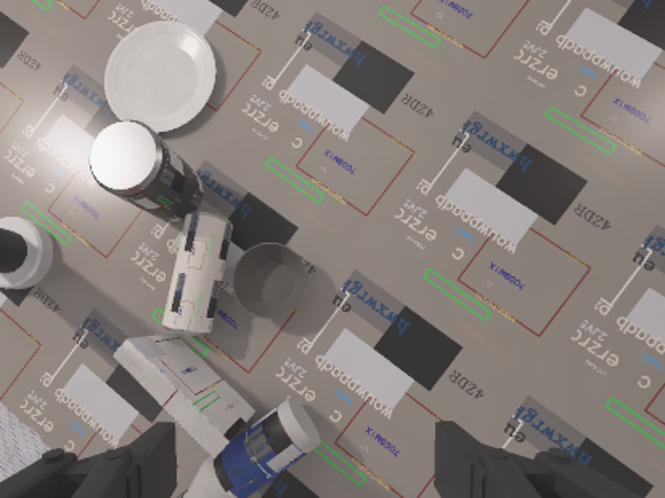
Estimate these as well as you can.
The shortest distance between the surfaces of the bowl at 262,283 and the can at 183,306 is 14 mm.
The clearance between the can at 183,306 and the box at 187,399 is 7 mm.
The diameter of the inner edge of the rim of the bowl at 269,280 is 81 mm.
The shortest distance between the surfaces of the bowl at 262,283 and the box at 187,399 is 83 mm.
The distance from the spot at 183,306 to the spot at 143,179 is 131 mm.
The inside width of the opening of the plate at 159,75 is 138 mm.
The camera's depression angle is 80 degrees.
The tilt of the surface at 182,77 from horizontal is 0 degrees.
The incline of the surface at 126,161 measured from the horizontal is 0 degrees.
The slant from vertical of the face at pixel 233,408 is 0 degrees.
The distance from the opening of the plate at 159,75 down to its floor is 8 mm.
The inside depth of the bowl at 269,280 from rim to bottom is 27 mm.
